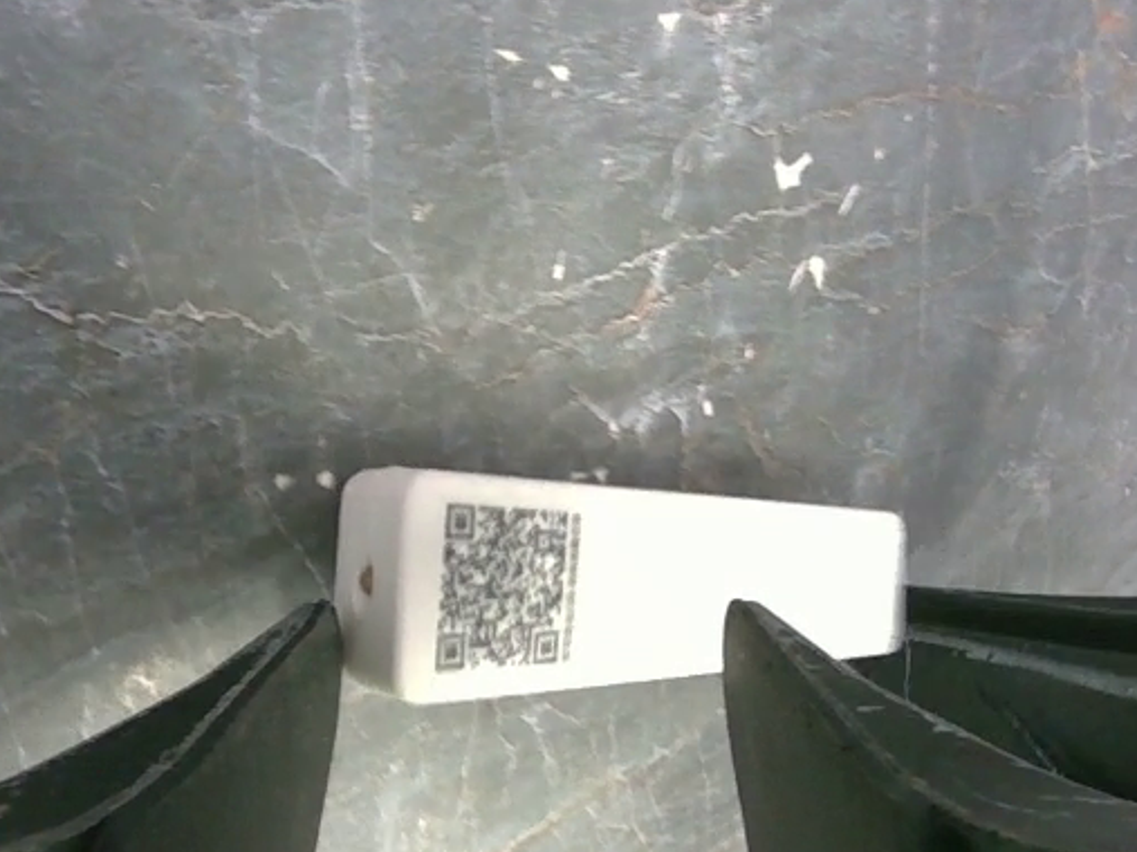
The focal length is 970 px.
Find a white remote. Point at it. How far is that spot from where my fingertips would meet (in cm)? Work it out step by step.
Where the fingertips would meet: pixel (529, 624), depth ≈ 14.9 cm
White remote: pixel (523, 588), depth ≈ 15.5 cm
Forward = object depth − fingertip depth = 15.5 − 14.9 = 0.6 cm
Right of the fingertips ≈ -0.1 cm
Down from the fingertips ≈ -0.5 cm
Distance = √(forward² + right² + down²) = √(0.6² + (-0.1)² + (-0.5)²) = 0.8 cm
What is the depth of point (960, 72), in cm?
22.9
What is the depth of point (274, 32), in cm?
13.0
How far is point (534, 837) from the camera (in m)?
0.22
